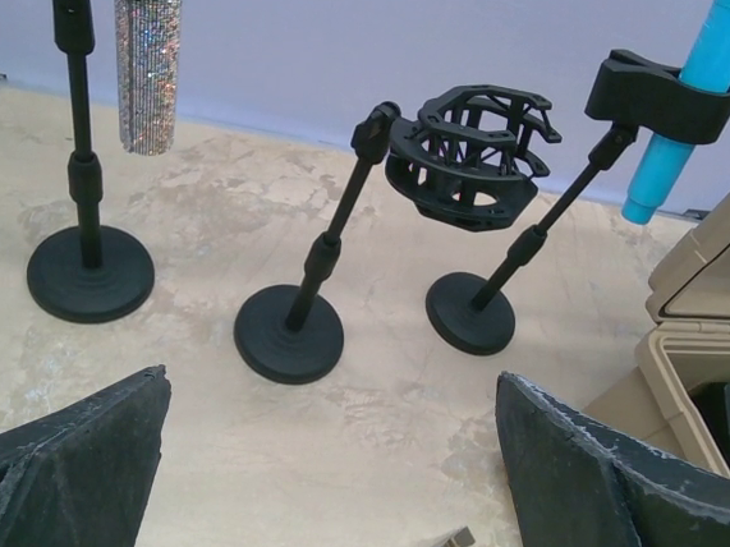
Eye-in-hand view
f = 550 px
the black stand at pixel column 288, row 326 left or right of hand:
left
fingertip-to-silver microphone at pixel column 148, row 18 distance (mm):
287
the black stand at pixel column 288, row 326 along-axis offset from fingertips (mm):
252
